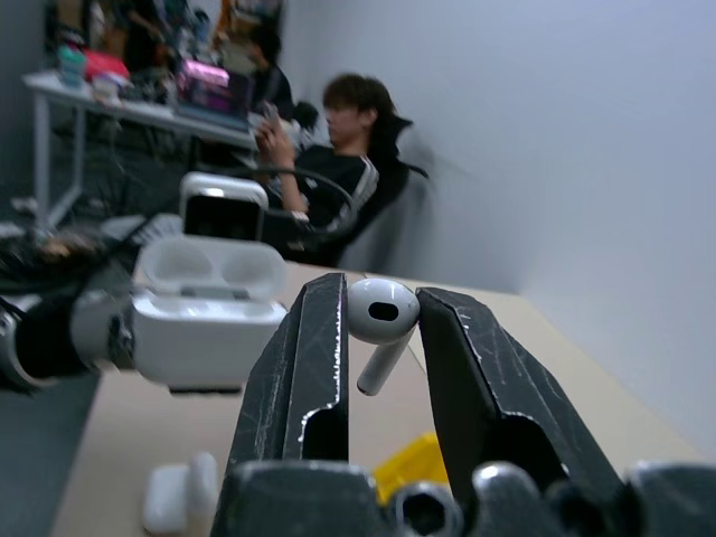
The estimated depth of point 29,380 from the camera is 327 mm.
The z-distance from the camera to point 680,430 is 635 mm.
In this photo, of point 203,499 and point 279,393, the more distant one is point 203,499.
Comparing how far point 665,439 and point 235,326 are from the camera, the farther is point 665,439.
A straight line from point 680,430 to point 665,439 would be 58 mm long.
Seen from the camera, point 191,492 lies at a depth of 316 mm.
